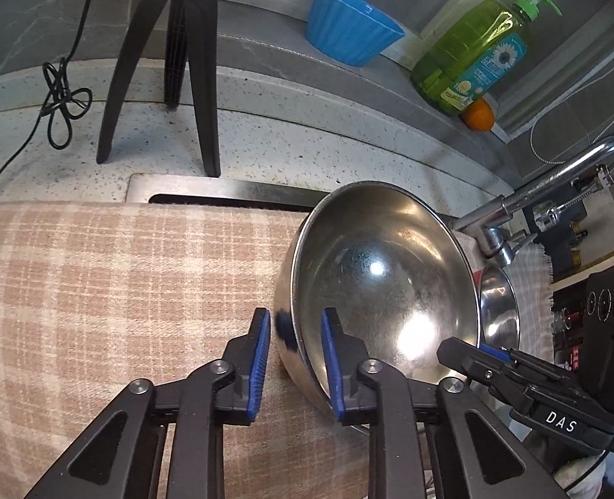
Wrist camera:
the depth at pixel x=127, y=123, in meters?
approx. 0.196m
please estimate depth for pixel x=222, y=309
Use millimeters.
approx. 155mm
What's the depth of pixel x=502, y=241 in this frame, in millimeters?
approx. 296mm
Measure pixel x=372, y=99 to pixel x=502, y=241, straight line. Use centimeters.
approx. 25.5cm
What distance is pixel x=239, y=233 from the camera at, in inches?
approx. 7.1in
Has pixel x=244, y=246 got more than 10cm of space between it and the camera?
yes
